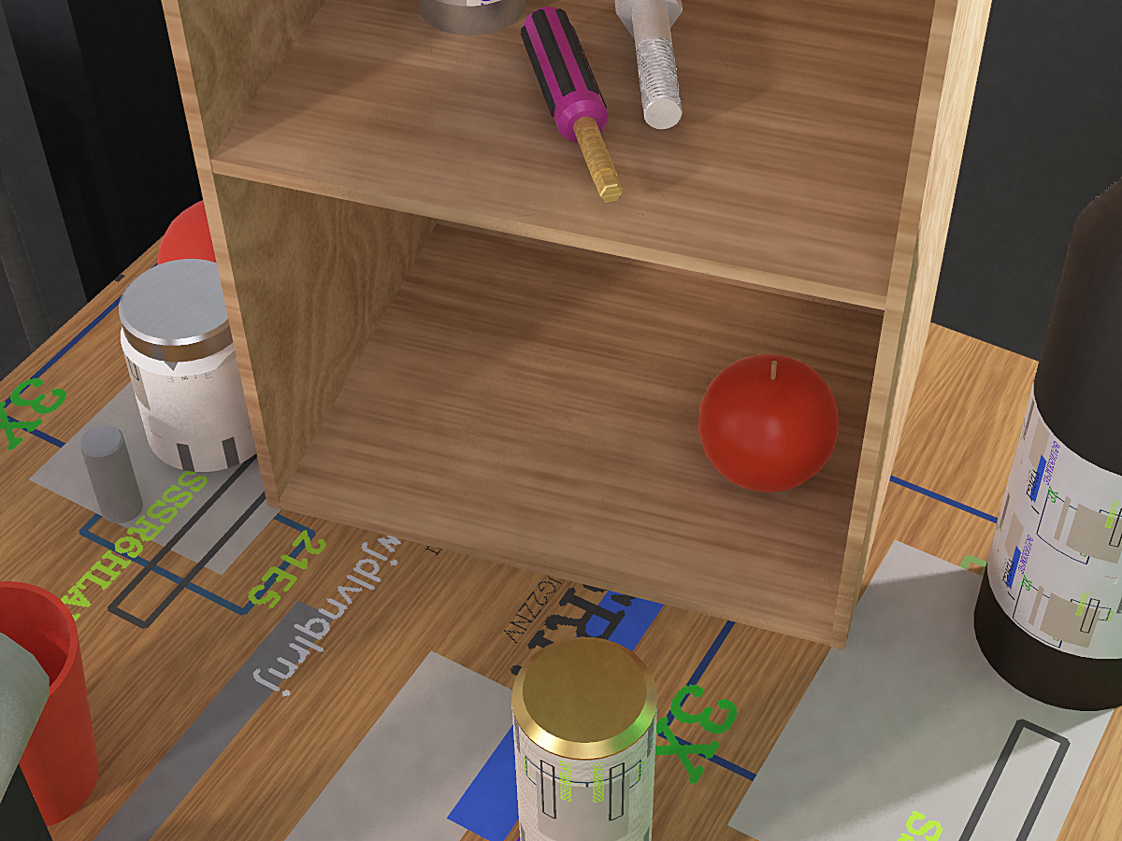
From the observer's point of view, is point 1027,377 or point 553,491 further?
point 1027,377

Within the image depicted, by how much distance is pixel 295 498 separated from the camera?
87.1cm

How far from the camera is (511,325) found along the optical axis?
0.95 m

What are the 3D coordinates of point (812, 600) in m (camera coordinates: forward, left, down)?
(0.823, -0.118, 0.084)

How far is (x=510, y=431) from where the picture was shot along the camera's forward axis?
2.951 feet

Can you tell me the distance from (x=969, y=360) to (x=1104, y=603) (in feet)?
0.77

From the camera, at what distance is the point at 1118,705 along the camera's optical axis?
78.8 cm

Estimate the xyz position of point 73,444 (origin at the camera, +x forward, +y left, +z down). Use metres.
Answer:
(0.907, 0.251, 0.012)

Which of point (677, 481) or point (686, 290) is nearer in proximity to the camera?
point (677, 481)

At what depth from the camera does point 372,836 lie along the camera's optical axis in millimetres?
750

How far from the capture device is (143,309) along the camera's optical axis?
837mm

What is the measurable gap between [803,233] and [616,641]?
23.3 cm

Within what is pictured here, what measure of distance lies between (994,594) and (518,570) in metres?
0.22

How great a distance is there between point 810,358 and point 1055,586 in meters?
0.23

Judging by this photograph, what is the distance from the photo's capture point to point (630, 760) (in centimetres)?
63.4

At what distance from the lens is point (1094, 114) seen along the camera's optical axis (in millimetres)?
2504
